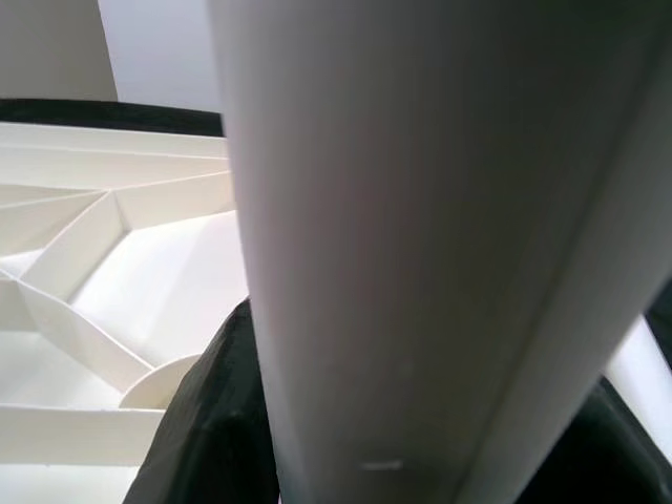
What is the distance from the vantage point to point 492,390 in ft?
0.18

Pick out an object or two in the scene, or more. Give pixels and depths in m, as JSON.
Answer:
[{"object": "leg", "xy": [420, 232], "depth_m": 0.046}]

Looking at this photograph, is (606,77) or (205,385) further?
(205,385)

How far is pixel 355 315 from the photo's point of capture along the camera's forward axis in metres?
0.05

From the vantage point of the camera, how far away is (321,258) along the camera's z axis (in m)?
0.05

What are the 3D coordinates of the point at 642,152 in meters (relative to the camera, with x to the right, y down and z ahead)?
(0.032, -0.010, 0.045)

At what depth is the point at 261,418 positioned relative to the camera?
60mm

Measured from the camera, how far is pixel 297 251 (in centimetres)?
5.3

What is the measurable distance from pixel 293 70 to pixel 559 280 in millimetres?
39

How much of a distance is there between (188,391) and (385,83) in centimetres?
5.2

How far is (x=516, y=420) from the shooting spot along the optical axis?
0.06 meters

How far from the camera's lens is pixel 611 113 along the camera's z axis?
42 mm

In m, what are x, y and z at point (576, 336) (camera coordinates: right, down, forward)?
(0.031, 0.012, 0.055)

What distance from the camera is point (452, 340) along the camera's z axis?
5.1 cm

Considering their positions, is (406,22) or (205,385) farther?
(205,385)

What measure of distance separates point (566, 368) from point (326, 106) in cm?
4.7

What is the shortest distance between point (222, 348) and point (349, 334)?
0.03m
